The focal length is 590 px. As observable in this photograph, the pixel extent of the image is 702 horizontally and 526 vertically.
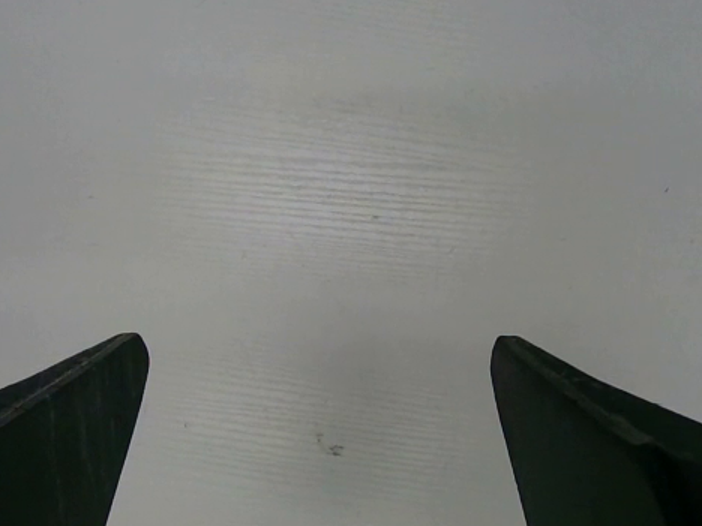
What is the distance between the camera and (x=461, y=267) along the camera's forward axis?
320 millimetres

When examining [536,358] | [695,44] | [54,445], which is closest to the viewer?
[54,445]

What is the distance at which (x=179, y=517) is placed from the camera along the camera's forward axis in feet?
1.059

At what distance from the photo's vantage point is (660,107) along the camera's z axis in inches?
12.49

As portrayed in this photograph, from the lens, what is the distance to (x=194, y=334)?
1.059 ft

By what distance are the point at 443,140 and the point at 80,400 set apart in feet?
0.822

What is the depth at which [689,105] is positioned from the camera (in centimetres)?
31.7

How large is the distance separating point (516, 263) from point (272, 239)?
0.133m

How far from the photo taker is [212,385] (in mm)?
322

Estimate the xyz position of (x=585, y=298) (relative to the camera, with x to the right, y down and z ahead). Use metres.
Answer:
(0.127, 0.020, 0.318)

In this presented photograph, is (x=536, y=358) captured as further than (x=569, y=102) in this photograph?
No

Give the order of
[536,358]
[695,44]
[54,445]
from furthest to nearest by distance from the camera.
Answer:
1. [695,44]
2. [536,358]
3. [54,445]

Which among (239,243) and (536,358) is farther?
(239,243)

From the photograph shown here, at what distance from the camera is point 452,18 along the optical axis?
320 mm

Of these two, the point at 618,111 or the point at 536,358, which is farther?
the point at 618,111

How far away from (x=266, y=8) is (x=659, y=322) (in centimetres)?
27.4

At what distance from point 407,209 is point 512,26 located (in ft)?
0.372

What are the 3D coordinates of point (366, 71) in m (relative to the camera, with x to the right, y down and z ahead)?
(0.008, -0.104, 0.321)

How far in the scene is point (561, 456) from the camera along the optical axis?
104 millimetres

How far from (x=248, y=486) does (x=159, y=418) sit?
0.062 meters

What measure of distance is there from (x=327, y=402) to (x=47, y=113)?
0.737ft

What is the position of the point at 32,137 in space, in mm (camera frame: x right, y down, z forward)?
(-179, -71, 325)

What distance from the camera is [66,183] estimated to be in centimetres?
32.4
